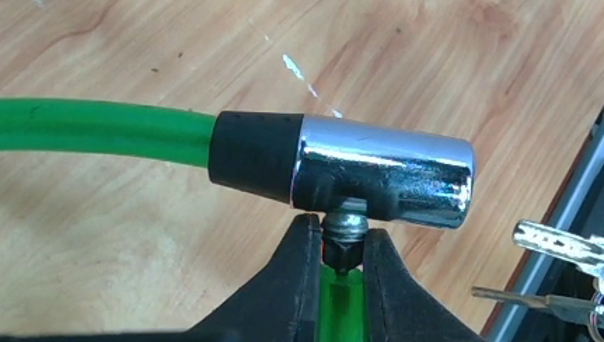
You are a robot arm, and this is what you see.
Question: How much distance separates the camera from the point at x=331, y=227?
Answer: 0.131 metres.

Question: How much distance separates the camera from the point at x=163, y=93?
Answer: 0.255 metres.

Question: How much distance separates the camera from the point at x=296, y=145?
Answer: 0.129 metres.

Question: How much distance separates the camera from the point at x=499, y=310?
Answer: 0.342 metres.

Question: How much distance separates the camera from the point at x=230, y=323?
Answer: 0.085 metres.

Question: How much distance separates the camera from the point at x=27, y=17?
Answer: 0.232 metres.

